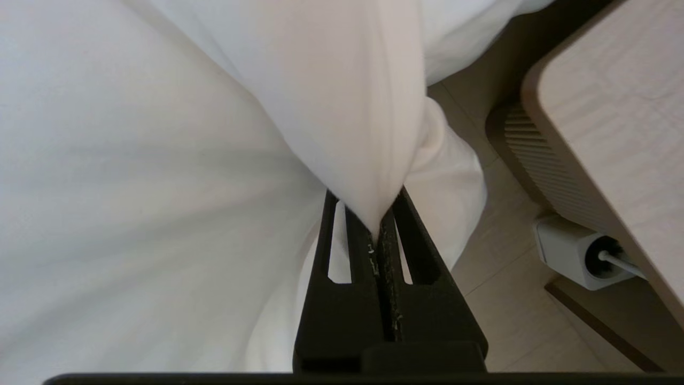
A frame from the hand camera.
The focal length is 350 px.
Operator: Looking at this photo, what's the depth of the surface at [489, 311]? [centimetres]
Robot: Its depth is about 77.9 cm.
Operator: distance camera the surface at [637, 101]
[centimetres]
Robot: Approximately 17.7 cm.
Operator: How far is the surface at [615, 82] from where the picture was taken? [centimetres]
Robot: Around 17.5 cm.
Operator: What is the range offset of the surface at [527, 185] behind the surface at [595, 139]? [centimetres]
Robot: 49.5 cm.
